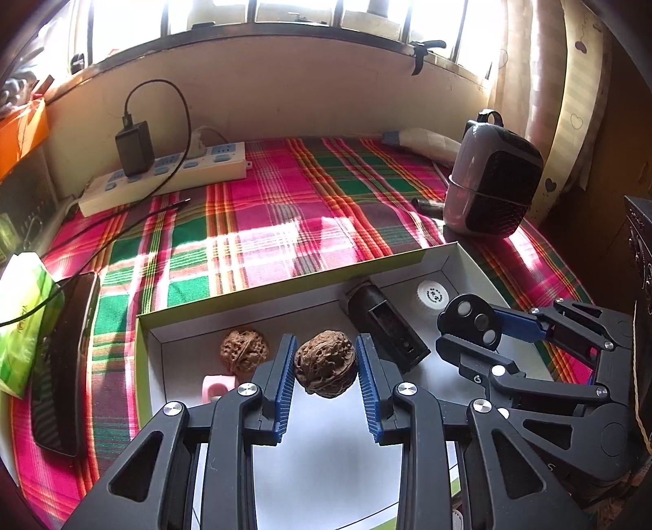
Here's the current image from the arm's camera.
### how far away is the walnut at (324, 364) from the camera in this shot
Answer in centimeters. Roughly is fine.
Roughly 10 centimeters.

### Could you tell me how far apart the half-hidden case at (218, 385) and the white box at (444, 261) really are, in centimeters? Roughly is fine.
Roughly 19 centimeters.

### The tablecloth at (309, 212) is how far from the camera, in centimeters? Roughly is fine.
Roughly 24 centimeters.

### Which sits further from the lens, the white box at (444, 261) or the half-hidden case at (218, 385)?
The white box.

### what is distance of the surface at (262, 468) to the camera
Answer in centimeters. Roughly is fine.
Roughly 10 centimeters.

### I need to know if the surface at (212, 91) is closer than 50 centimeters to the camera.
Yes.

